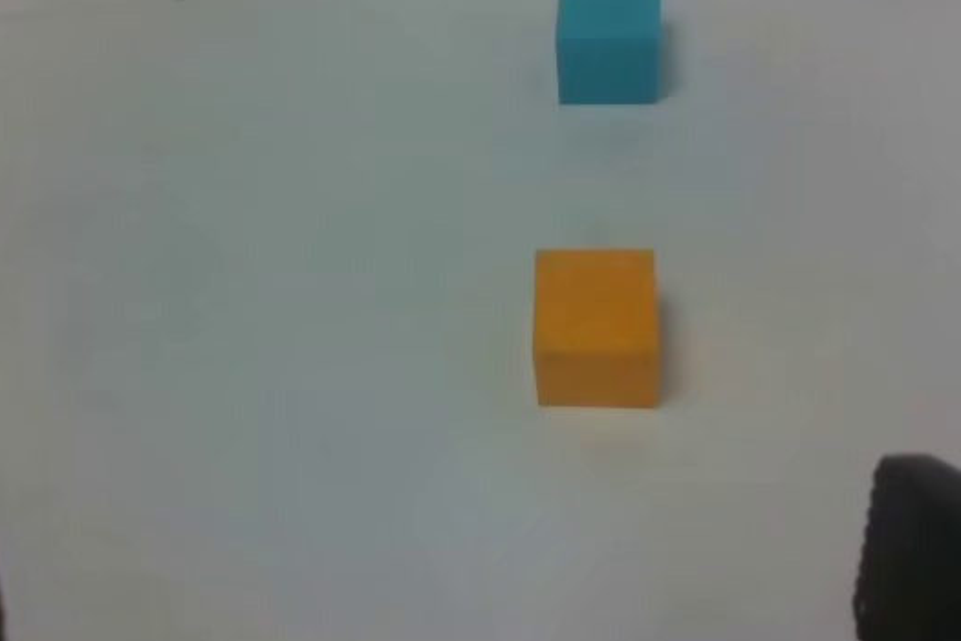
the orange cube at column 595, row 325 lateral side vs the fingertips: right
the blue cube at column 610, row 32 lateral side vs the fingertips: right
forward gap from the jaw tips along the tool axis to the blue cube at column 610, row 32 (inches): 13.2
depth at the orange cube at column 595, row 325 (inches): 14.2
